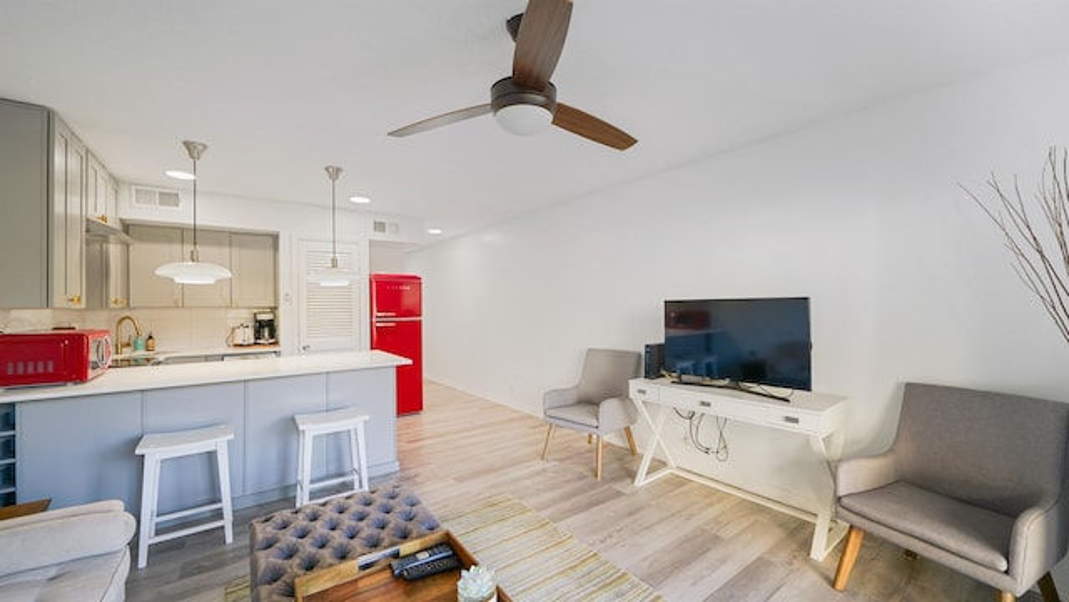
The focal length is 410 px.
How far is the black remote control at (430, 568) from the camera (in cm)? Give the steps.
Edge pixels: (400, 577), (459, 560)
Physical size across the line of sight: about 22.5 cm
Size in the image = sqrt((459 - 400)^2 + (577 - 560)^2) = 61 px
Depth = focal length * physical size / size in the image = 410 * 22.5 / 61 = 151.2 cm
